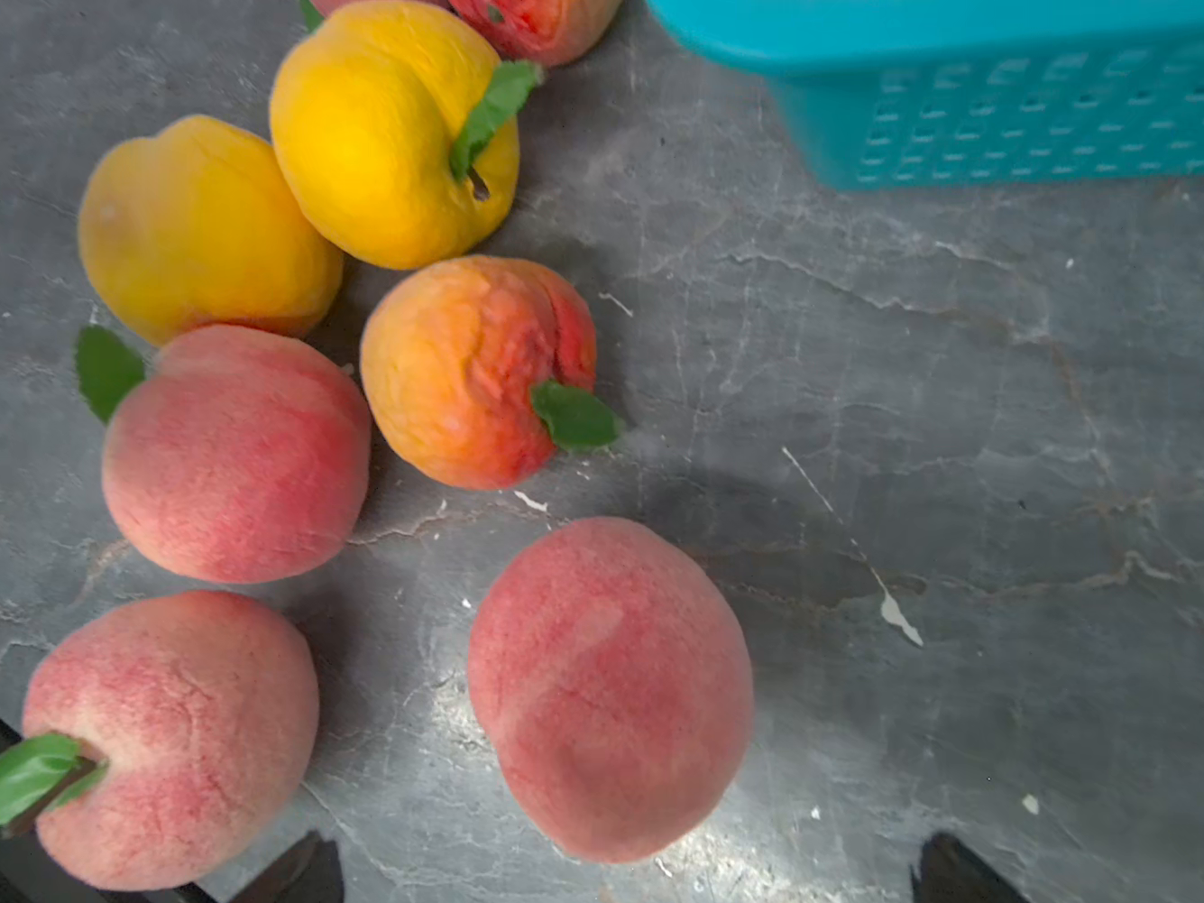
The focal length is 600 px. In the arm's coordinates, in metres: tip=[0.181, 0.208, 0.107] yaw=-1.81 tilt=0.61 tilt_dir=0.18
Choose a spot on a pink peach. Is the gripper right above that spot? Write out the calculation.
Pink peach: at (614, 689)
Where the gripper would land: (678, 719)
Offset right in the image: about -0.014 m
Offset up in the image: about 0.006 m
Image right, in the arm's axes = (cos(yaw), sin(yaw)) = (cos(-1.81), sin(-1.81)) = (-0.237, -0.972)
Image up, in the arm's axes = (-sin(yaw), cos(yaw)) = (0.972, -0.237)
Move = offset right * image right + offset up * image up = -0.014 * (-0.237, -0.972) + 0.006 * (0.972, -0.237) = (0.009, 0.012) m
Target = tip + move = (0.181, 0.208) + (0.009, 0.012) = (0.190, 0.220) m
Distance to move = sqrt(0.009^2 + 0.012^2) = 0.015 m
Lined up (within 0.02 m)? 0.015 < 0.02, so yes
